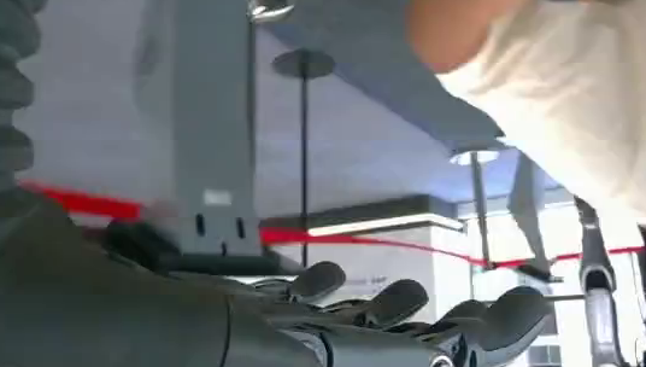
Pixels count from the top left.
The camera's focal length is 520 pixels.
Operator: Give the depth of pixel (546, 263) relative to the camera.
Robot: 3.157 m
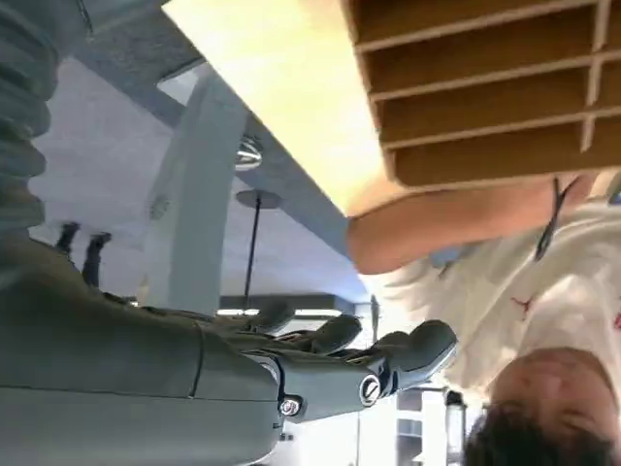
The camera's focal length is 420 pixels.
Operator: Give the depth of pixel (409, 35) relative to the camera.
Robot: 0.177 m
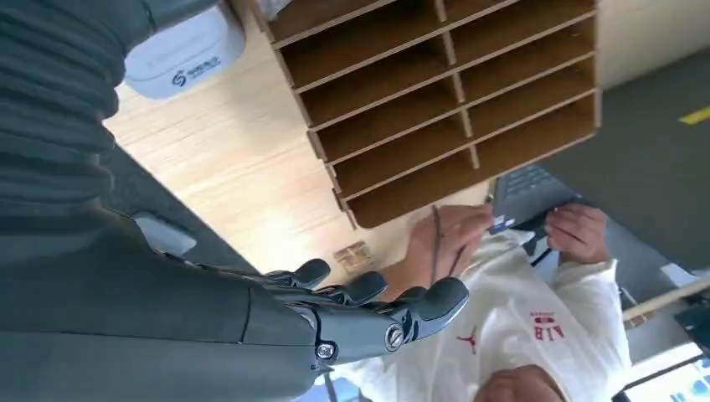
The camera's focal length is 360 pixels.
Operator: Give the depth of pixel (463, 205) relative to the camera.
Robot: 0.535 m
